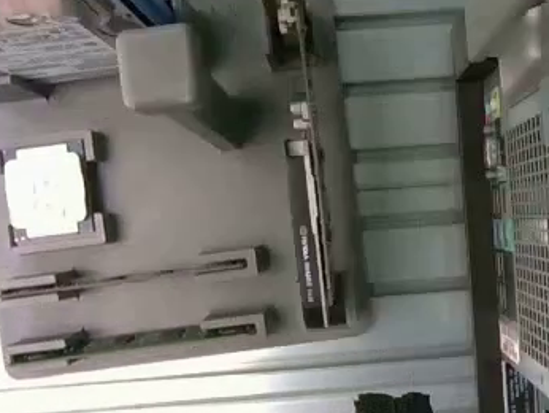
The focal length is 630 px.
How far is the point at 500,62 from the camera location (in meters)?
0.304

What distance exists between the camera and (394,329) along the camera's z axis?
1.185 feet

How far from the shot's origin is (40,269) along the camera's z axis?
376 mm

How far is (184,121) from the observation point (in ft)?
0.868

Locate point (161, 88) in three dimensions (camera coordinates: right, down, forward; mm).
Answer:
(-40, -42, 233)

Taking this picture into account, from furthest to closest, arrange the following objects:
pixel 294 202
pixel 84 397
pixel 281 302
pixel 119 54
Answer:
1. pixel 84 397
2. pixel 281 302
3. pixel 294 202
4. pixel 119 54

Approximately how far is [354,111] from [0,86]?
7.47 inches

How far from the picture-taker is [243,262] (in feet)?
1.155

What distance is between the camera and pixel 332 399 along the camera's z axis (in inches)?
14.34

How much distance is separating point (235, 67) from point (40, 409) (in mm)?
232

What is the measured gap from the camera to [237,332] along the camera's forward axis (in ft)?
1.140

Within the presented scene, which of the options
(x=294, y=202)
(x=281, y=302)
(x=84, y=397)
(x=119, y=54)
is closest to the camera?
(x=119, y=54)

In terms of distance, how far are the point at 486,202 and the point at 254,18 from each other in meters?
0.169

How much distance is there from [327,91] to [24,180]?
0.176 meters

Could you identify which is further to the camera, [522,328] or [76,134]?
[76,134]

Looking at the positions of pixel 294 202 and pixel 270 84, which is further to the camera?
pixel 270 84

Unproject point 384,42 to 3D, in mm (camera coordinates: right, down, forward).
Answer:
(65, -97, 366)

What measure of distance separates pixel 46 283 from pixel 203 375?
10.1 centimetres

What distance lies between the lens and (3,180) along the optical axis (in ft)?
1.251

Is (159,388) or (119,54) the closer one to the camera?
(119,54)

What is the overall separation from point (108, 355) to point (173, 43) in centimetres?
20.1

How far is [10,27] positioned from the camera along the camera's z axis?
27.7 centimetres

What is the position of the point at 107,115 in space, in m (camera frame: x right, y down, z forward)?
(-0.094, -0.052, 0.375)
